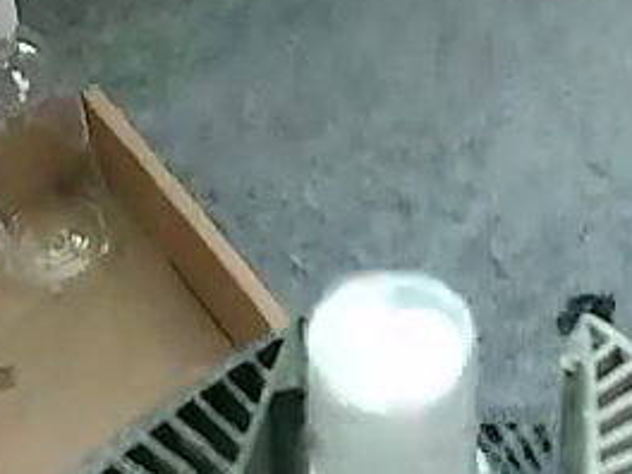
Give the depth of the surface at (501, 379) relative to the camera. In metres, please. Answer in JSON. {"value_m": 0.334}
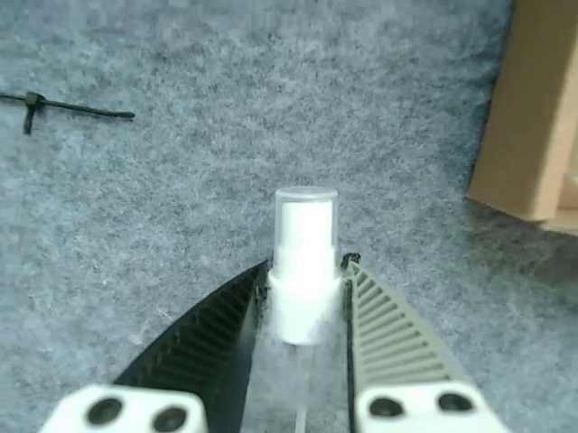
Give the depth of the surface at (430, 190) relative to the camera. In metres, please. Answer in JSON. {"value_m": 0.140}
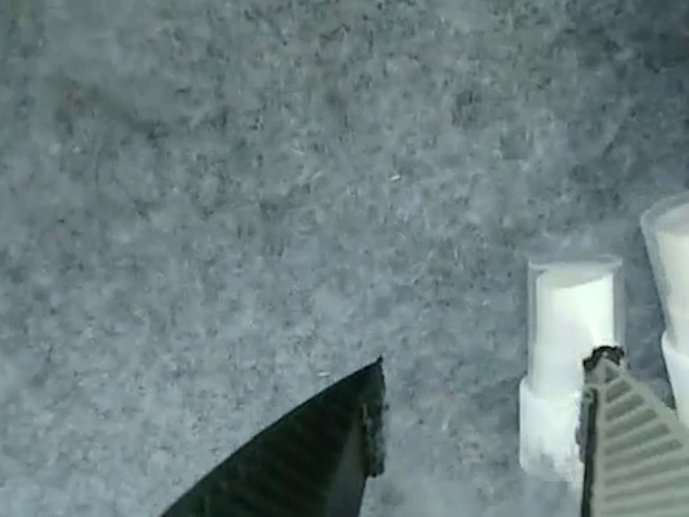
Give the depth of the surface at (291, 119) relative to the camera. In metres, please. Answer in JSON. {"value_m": 0.142}
